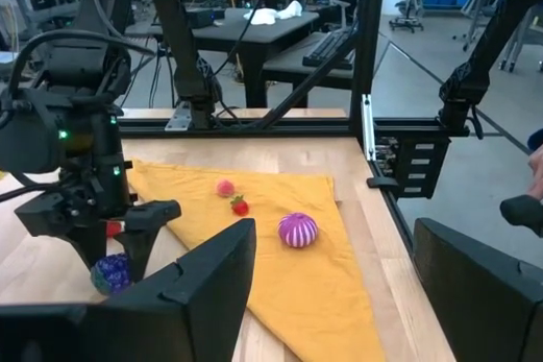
1. What side-to-side motion aligns the claw with the purple striped ball? Give it in millimetres.
left by 23
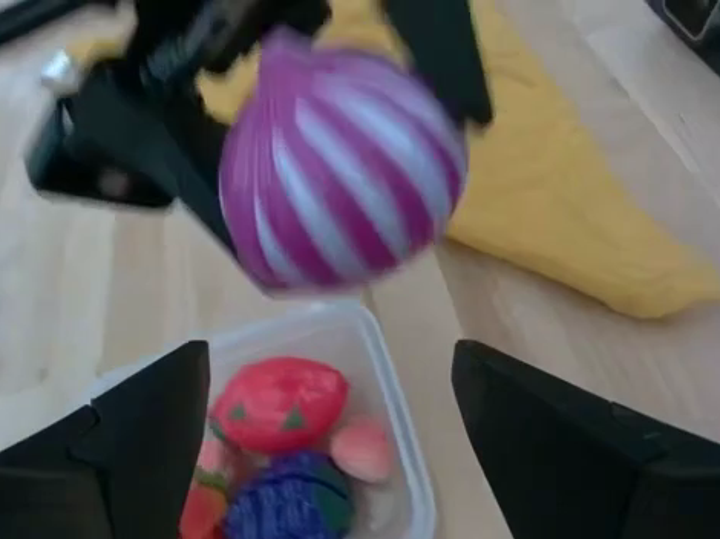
2. What side-to-side motion aligns the claw with the red strawberry toy @ (278, 406)? Give it in millimetres.
left by 16
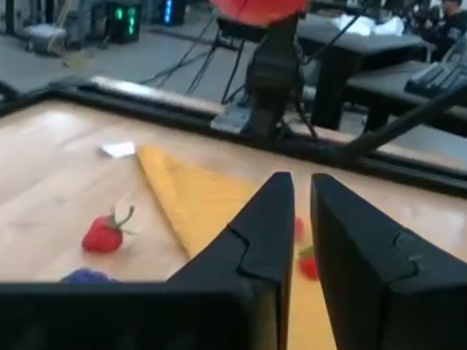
3. What side-to-side motion aligns the claw with the strawberry @ (103, 238)? Give it in millimetres.
left by 156
